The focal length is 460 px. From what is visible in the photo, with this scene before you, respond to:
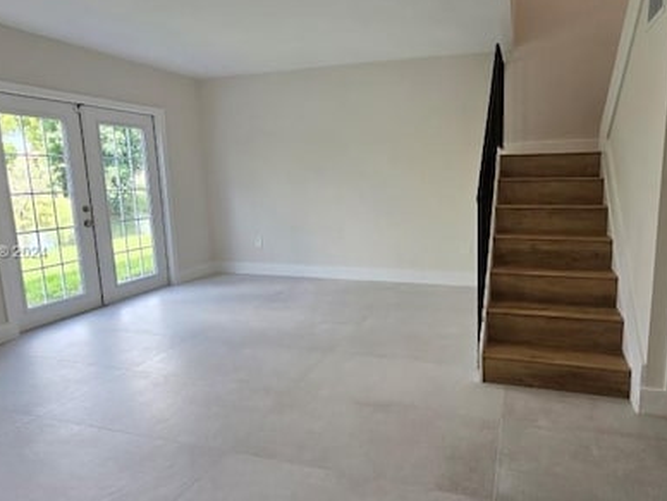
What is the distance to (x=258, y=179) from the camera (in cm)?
576

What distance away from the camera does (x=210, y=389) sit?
283 cm

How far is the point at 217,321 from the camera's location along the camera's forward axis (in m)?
4.14

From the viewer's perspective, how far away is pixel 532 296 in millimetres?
2936

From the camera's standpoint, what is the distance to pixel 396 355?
3.17 meters

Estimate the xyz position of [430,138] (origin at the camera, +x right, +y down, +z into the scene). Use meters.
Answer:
(1.06, -1.20, 4.84)

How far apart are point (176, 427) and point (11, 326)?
92.9 inches

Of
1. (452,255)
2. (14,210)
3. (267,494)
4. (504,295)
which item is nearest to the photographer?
(267,494)

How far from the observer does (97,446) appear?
2.30 metres

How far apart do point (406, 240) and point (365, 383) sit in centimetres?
260

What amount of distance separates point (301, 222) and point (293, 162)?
2.38ft

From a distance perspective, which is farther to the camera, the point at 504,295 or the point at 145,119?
the point at 145,119

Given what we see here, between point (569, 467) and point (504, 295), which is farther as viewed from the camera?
point (504, 295)

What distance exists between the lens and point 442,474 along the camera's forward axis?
1.90 meters

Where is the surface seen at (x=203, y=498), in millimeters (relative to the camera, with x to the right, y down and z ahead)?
(-509, 991, 1882)

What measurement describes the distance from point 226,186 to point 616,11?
4603mm

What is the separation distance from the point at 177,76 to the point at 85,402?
403 cm

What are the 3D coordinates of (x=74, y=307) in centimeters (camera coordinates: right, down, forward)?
(-240, 53, 453)

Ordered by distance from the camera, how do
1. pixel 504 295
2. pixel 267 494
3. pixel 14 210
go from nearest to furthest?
1. pixel 267 494
2. pixel 504 295
3. pixel 14 210

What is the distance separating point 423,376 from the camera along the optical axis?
283 cm

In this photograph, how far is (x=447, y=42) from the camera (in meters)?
4.16

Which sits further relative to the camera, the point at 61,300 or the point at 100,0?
the point at 61,300

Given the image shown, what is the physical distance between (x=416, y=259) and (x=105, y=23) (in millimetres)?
3565
